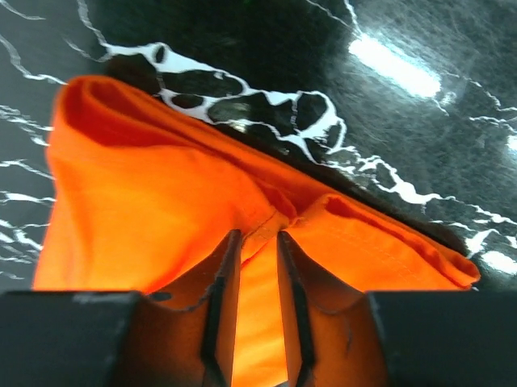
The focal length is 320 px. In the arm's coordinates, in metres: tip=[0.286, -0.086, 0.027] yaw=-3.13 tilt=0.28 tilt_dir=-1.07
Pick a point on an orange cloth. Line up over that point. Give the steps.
Orange cloth: pixel (153, 185)
Going straight down, the gripper lands at: (260, 224)
Gap right in the image ~ -0.051 m
Gap up in the image ~ 0.020 m
Image right, in the arm's axes = (cos(yaw), sin(yaw)) = (cos(-3.13), sin(-3.13)) = (-1.000, -0.012)
Image up, in the arm's axes = (-sin(yaw), cos(yaw)) = (0.012, -1.000)
Move = gap right * image right + gap up * image up = -0.051 * (-1.000, -0.012) + 0.020 * (0.012, -1.000) = (0.051, -0.019) m
New position = tip + move = (0.286, -0.086) + (0.051, -0.019) = (0.337, -0.105) m
Distance to move = sqrt(0.051**2 + (-0.019)**2) = 0.054 m
Lined up before the move (within 0.02 m)? 0.054 >= 0.02, so no
